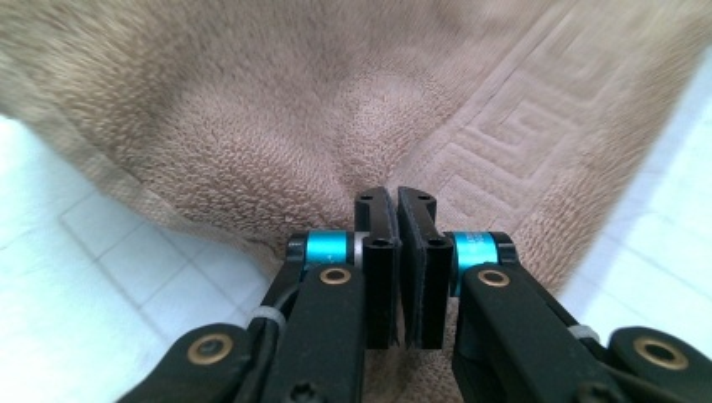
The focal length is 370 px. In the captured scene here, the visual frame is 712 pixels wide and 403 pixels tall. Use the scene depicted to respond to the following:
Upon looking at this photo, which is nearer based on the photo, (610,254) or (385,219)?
(385,219)

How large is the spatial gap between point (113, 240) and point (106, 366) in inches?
1.59

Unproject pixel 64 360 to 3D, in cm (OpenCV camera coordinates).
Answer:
(-8.4, 4.6, 10.4)

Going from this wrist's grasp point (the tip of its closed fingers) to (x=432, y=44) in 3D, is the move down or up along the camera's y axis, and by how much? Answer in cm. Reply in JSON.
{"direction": "up", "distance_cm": 8.2}

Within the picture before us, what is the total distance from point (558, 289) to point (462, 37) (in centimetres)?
12.3

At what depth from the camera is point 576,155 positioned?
13.6cm

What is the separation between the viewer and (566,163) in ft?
0.44

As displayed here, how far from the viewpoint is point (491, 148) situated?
0.14m

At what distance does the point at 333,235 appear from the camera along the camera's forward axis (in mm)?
85

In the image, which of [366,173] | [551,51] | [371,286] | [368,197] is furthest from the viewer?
[551,51]

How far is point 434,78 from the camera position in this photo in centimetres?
16.4

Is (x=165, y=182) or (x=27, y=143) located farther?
(x=27, y=143)

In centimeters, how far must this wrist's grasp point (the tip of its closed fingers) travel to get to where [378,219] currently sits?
2.5

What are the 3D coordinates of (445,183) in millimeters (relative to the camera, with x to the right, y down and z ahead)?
(31, -6, 125)

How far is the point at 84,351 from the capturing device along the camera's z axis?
0.347ft

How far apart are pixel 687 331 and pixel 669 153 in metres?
0.07

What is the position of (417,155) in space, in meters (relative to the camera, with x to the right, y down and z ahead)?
(0.022, -0.017, 0.134)

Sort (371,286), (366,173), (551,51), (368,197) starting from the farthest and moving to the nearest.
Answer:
(551,51) → (366,173) → (368,197) → (371,286)

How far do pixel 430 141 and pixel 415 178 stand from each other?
2.2 centimetres

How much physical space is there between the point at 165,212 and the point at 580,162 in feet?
0.48

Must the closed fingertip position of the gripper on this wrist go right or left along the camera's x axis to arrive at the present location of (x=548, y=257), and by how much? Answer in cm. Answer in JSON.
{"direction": "right", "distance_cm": 5.5}

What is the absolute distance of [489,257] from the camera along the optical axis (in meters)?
0.08

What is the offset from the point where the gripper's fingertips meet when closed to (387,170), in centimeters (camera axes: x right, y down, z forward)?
(0.1, -1.8, 1.3)

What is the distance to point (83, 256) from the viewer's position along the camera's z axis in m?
0.12

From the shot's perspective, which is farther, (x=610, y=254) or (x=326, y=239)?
(x=610, y=254)

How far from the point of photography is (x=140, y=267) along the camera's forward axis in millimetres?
118

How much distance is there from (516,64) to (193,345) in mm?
174
